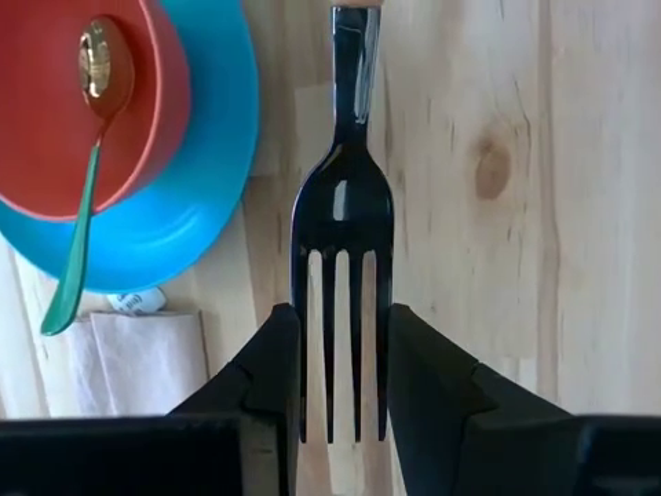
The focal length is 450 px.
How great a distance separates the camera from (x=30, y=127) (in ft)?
0.901

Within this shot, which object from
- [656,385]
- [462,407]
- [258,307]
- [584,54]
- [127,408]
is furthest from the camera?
[127,408]

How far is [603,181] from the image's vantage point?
0.756 ft

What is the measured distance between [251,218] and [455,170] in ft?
0.431

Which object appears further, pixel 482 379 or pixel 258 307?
pixel 258 307

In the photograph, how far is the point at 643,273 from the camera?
0.766 feet

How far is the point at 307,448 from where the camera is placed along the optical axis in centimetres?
32.0

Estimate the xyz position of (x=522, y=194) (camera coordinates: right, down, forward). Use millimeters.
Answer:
(102, -28, 243)

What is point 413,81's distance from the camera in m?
0.249

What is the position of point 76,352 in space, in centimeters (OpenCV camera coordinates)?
(-20.6, 8.4, 34.9)

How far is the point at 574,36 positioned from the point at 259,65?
170 millimetres

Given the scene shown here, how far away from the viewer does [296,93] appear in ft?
0.885

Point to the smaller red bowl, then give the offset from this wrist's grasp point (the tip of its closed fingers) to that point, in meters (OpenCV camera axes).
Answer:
(57, 104), offset (-0.185, -0.115, 0.174)

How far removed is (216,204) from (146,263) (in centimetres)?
7.2

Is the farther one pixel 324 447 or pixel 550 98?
pixel 324 447

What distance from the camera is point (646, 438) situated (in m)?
0.036

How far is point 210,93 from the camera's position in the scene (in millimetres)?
269

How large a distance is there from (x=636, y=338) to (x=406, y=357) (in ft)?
0.711
